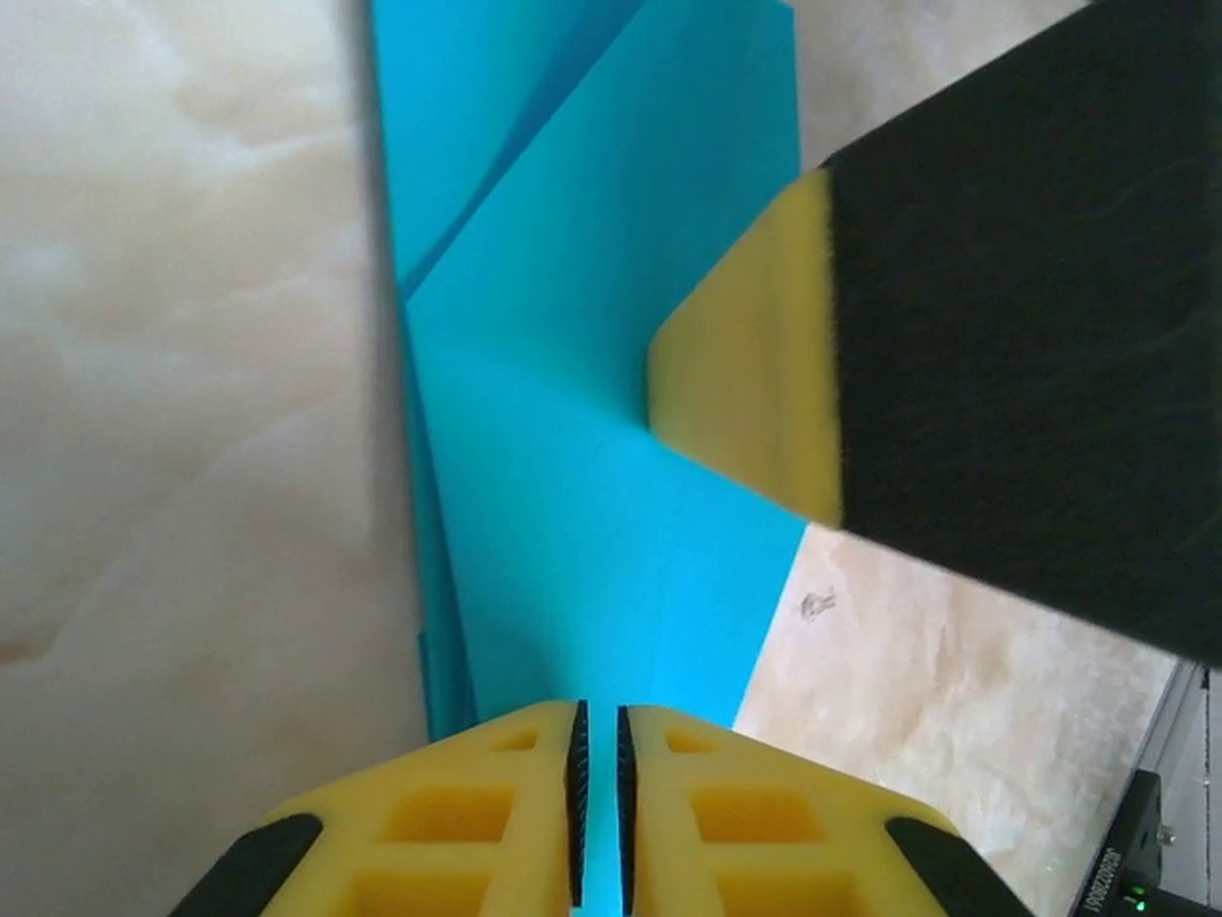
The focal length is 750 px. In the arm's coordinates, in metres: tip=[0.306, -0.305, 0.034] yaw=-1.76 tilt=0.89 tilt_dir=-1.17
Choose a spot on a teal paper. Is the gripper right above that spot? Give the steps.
Teal paper: pixel (621, 574)
Where the gripper would land: (518, 707)
Error right in the image ~ 0.020 m
Error up in the image ~ 0.016 m
Image right, in the arm's axes = (cos(yaw), sin(yaw)) = (cos(-1.76), sin(-1.76)) = (-0.188, -0.982)
Image up, in the arm's axes = (-sin(yaw), cos(yaw)) = (0.982, -0.188)
Move = error right * image right + error up * image up = 0.020 * (-0.188, -0.982) + 0.016 * (0.982, -0.188) = (0.012, -0.023) m
Target = tip + move = (0.306, -0.305) + (0.012, -0.023) = (0.318, -0.328) m
Distance to move = sqrt(0.012**2 + (-0.023)**2) = 0.026 m
Lined up (within 0.02 m)? 0.026 >= 0.02, so no
